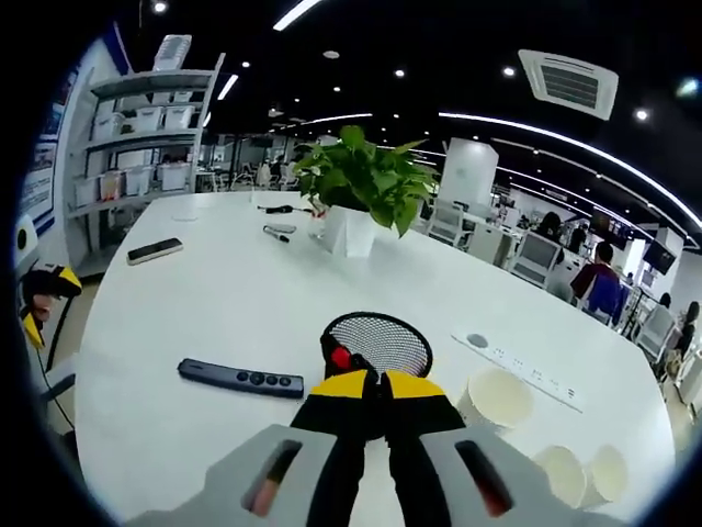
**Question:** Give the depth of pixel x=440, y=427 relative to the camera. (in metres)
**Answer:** Pixel x=440, y=427 is at a depth of 0.063 m.

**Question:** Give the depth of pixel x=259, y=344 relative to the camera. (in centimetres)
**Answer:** The estimated depth of pixel x=259, y=344 from the camera is 33.5 cm.

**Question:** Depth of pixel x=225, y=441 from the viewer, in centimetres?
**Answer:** Pixel x=225, y=441 sits 16.0 cm from the camera.

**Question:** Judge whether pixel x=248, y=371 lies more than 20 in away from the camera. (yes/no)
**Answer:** no

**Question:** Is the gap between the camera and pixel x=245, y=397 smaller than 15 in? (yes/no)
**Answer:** yes

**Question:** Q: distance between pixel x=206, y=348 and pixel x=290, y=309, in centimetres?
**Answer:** The straight-line distance between pixel x=206, y=348 and pixel x=290, y=309 is 20.2 cm.

